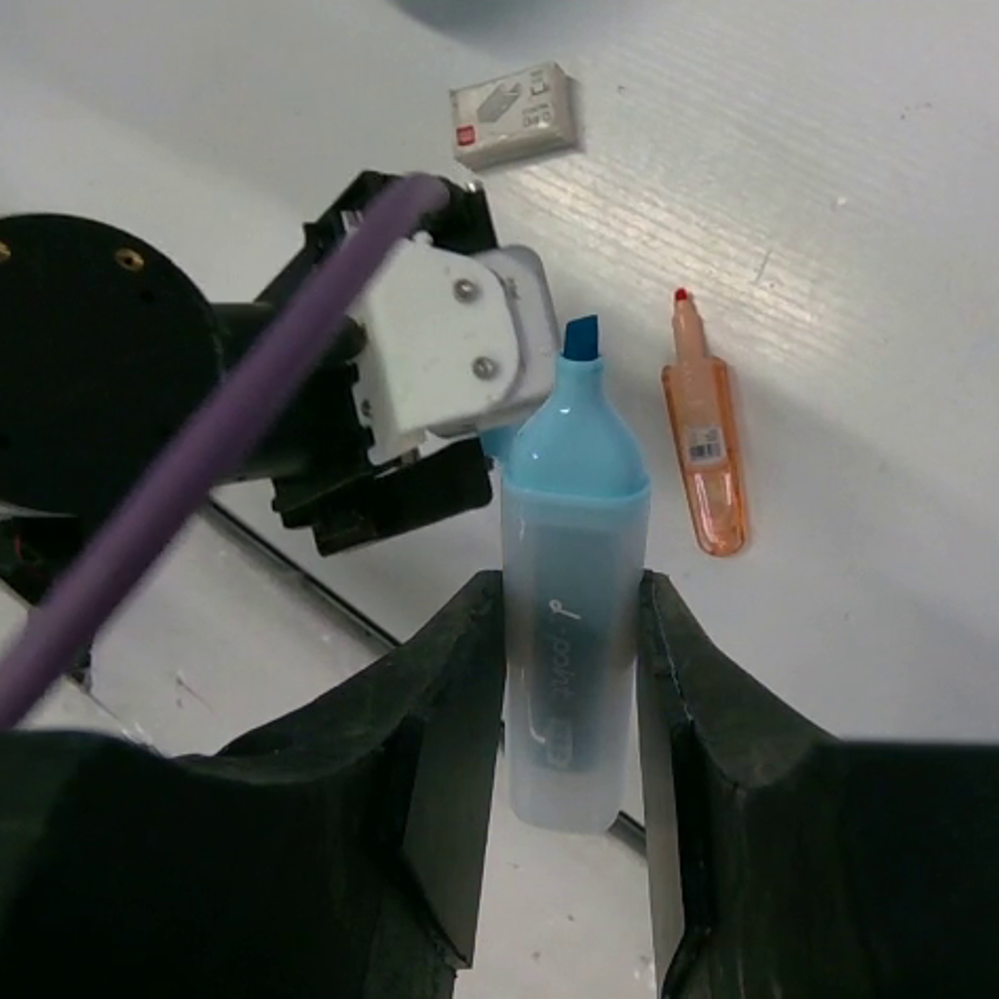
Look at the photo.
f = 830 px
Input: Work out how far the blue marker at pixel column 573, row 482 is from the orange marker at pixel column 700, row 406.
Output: 223mm
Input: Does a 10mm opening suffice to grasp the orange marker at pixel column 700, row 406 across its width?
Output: No
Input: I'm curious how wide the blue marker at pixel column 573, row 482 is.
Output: 23mm
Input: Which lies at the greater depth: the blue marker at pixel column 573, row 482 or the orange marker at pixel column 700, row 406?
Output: The orange marker
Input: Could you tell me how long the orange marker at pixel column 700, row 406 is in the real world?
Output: 112mm
